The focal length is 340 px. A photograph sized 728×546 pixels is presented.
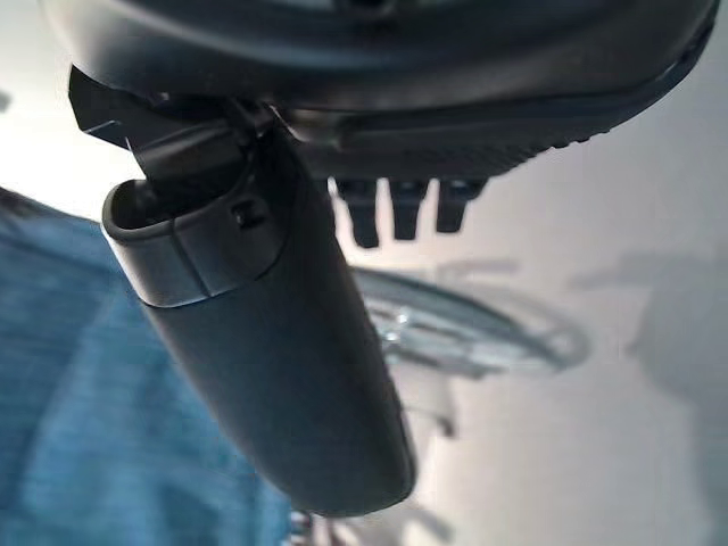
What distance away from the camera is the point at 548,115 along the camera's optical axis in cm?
5.8

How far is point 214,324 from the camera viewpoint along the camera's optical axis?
7.3 centimetres

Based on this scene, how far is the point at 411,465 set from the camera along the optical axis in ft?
0.403

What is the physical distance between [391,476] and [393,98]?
106mm

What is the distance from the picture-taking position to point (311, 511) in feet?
0.374

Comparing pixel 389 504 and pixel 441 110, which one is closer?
pixel 441 110

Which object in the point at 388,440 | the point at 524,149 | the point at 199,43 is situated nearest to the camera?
the point at 199,43

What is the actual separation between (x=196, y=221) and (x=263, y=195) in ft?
0.043

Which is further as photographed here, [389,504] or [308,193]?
[389,504]

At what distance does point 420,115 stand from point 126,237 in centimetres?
5.9

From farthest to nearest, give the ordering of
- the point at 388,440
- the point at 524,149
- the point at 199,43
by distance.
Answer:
the point at 388,440 > the point at 524,149 > the point at 199,43

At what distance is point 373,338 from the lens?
3.80 inches

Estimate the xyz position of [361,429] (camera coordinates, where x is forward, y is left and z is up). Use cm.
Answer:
(9.8, 0.1, -4.2)

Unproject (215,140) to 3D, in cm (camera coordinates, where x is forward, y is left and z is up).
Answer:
(6.1, 2.6, 2.6)

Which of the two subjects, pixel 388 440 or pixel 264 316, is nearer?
pixel 264 316

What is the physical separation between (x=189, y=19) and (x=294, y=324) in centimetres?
5.6

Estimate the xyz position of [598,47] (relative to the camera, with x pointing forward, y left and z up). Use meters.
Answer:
(0.047, -0.032, 0.033)

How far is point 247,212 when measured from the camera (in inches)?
2.59

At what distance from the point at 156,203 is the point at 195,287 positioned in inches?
0.70

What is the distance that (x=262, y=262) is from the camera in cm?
6.8

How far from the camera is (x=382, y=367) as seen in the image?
10.1cm

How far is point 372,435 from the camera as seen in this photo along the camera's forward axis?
10.1cm
